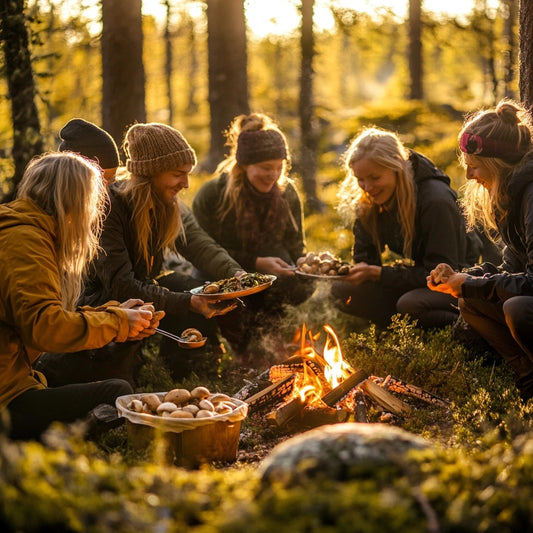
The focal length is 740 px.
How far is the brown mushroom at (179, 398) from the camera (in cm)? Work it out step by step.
Edge pixels: (163, 397), (190, 397)
Actual size ≈ 16.4 cm
Size in pixels = 190 - 163 = 27 px
Depth = focal length · actual size / size in pixels = 740 · 16.4 / 27 = 449.5 cm
